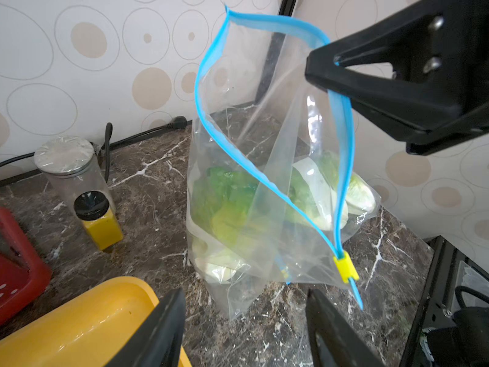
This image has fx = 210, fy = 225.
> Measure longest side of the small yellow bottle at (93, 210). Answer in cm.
10
